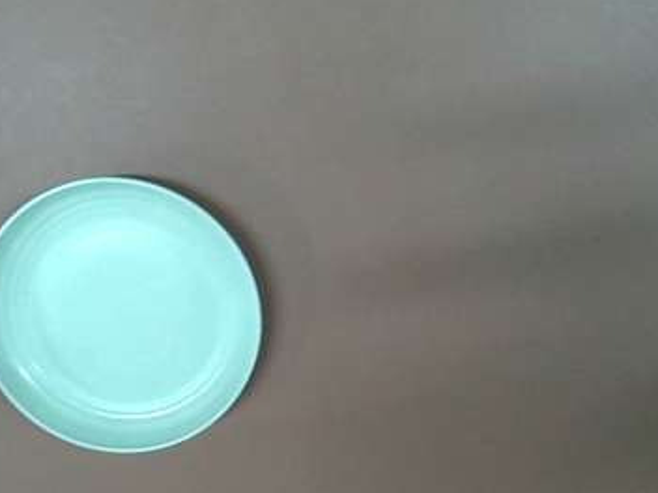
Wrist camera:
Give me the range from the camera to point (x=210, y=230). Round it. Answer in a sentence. From the lens, point (x=210, y=230) is about 49 centimeters away.
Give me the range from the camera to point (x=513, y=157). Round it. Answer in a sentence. From the lens, point (x=513, y=157) is about 51 centimeters away.
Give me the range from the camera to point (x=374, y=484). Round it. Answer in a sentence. From the lens, point (x=374, y=484) is about 56 centimeters away.
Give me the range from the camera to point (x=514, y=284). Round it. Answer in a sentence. From the lens, point (x=514, y=284) is about 53 centimeters away.
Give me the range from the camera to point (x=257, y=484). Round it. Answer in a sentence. From the lens, point (x=257, y=484) is about 55 centimeters away.
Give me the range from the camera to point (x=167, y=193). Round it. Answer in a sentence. From the lens, point (x=167, y=193) is about 48 centimeters away.
